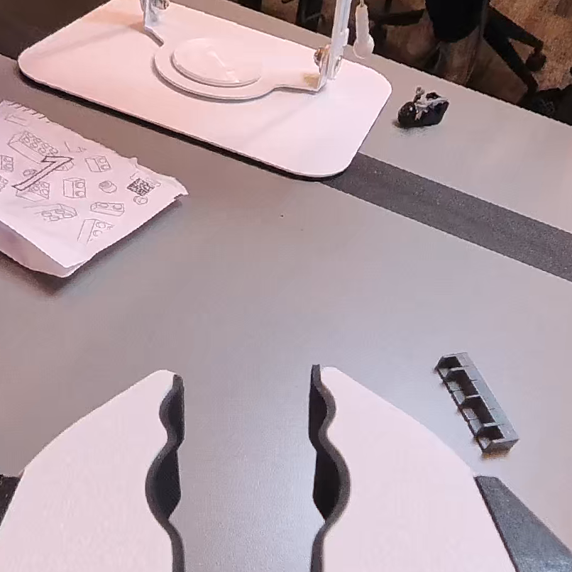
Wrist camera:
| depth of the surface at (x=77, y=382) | 9 in |
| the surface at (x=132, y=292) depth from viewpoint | 11 in |
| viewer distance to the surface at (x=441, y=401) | 10 in |
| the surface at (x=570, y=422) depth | 10 in |
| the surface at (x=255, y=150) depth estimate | 15 in |
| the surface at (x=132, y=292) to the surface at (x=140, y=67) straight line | 8 in |
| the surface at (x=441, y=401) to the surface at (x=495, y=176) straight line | 8 in |
